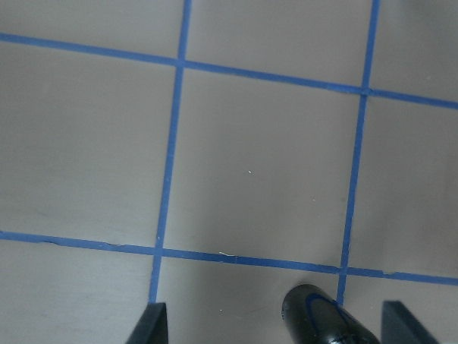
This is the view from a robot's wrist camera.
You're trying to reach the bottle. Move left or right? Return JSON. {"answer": "right"}
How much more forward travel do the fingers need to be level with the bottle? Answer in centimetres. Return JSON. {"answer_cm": 14.3}
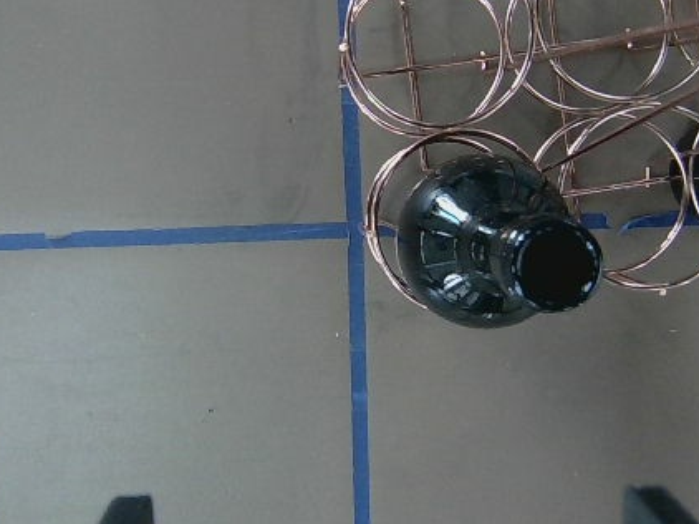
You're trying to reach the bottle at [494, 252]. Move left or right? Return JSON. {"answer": "right"}
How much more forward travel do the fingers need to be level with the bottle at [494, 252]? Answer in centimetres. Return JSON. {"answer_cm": 8.5}
